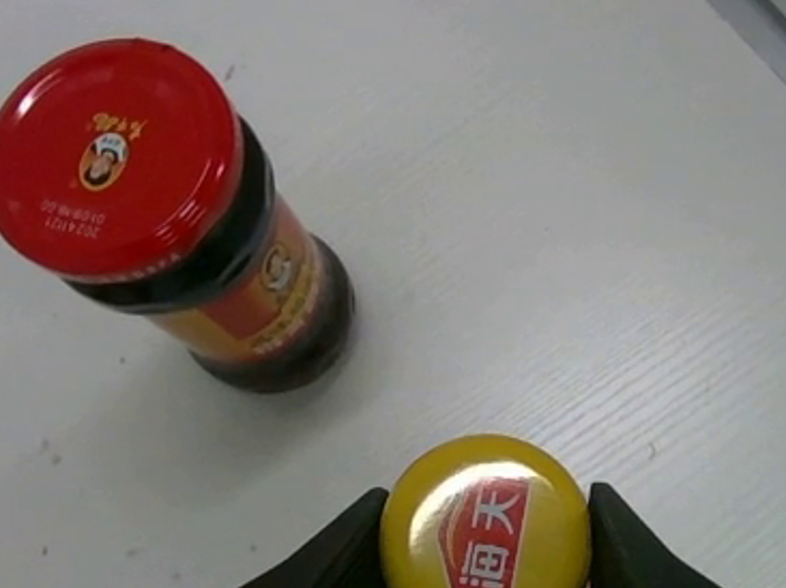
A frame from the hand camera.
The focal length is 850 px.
Q: Okay, and how long is the red-lidded jar?
[A] 82 mm
[B] 131 mm
[C] 51 mm
[D] 32 mm
A: [B]
